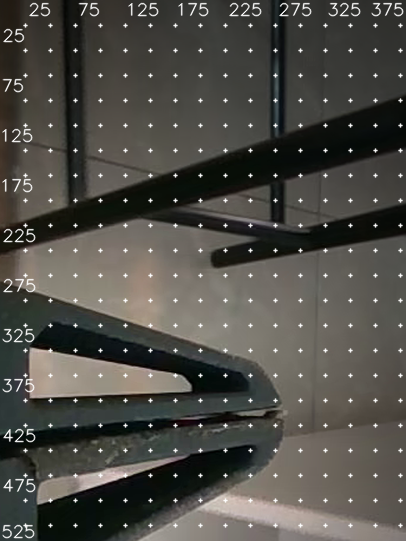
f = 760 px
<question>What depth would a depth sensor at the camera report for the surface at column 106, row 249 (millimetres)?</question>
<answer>978 mm</answer>
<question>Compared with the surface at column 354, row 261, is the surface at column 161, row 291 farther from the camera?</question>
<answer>no</answer>
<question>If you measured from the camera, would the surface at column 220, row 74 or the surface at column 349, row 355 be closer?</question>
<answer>the surface at column 220, row 74</answer>
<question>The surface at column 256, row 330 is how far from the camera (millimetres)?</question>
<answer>1193 mm</answer>
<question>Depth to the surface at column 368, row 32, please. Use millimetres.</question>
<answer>1492 mm</answer>
